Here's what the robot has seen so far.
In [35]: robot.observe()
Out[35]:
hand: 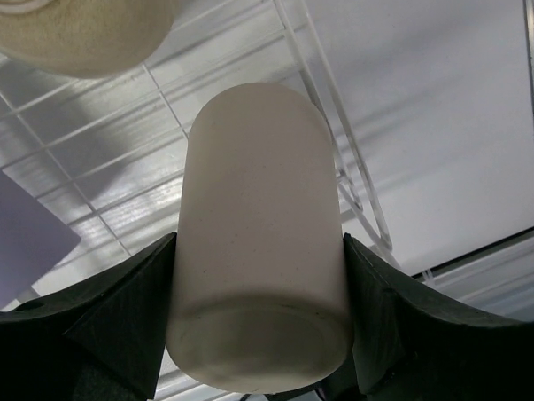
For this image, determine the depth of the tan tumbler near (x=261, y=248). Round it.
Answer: 11 cm.
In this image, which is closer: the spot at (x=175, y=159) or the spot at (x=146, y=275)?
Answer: The spot at (x=146, y=275).
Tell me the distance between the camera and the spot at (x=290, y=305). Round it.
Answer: 10 cm.
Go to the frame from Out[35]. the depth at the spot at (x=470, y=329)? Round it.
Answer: 5 cm.
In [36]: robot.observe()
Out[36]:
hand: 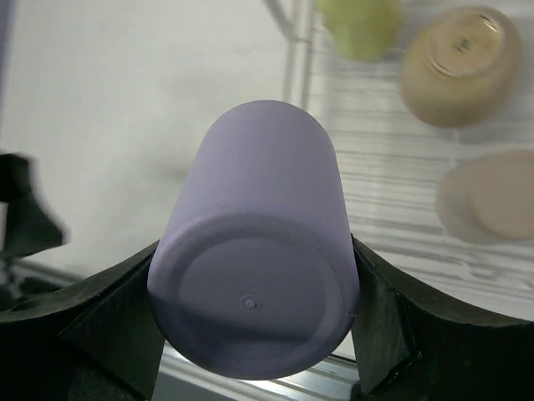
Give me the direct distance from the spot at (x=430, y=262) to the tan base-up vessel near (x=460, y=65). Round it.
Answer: 22 cm.
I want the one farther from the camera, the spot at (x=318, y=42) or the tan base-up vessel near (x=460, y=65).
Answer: The spot at (x=318, y=42).
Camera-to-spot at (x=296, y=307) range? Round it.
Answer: 10 cm.
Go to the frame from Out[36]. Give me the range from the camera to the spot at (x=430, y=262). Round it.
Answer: 40 cm.
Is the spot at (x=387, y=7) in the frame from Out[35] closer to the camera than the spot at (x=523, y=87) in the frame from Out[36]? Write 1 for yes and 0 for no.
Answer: 1
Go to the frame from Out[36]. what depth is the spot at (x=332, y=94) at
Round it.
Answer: 45 cm.
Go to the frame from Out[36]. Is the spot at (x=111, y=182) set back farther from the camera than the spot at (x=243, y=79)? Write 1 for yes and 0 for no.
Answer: 1
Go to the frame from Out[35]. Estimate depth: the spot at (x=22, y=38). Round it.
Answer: 15 cm.
